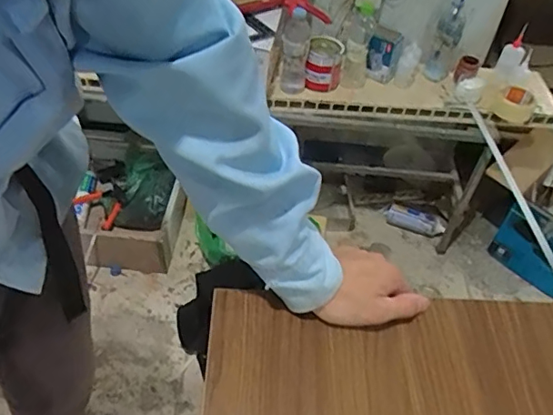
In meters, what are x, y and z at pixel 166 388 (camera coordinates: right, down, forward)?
(-0.278, 0.458, 1.297)

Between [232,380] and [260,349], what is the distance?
0.039 metres

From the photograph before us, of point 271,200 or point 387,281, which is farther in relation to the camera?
point 387,281

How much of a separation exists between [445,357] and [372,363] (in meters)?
0.069

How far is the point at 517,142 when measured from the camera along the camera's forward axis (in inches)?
66.98

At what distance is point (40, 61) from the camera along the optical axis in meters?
0.321

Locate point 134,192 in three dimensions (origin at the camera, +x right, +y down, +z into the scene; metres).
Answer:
(-0.449, -0.047, 1.615)

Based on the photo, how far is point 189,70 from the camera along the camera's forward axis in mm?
336

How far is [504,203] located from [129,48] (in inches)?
59.89

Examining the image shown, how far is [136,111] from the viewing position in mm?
379

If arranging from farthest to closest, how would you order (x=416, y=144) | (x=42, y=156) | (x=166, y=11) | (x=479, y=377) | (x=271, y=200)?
(x=416, y=144), (x=42, y=156), (x=479, y=377), (x=271, y=200), (x=166, y=11)

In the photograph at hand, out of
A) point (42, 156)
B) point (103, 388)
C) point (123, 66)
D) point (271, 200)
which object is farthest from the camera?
point (103, 388)

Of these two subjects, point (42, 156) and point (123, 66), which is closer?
point (123, 66)

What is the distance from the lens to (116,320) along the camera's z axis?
1.422 m

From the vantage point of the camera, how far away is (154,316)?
4.695 ft

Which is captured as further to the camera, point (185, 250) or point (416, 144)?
point (416, 144)

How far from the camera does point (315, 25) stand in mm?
1344

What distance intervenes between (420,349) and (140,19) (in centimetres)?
37.0

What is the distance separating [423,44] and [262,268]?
117.0 cm

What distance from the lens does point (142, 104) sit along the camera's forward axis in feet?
1.205

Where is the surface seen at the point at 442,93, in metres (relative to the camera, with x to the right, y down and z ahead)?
(0.443, -0.304, 1.363)

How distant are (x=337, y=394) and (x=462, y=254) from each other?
1341 mm

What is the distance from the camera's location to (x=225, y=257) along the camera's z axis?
1.445 meters
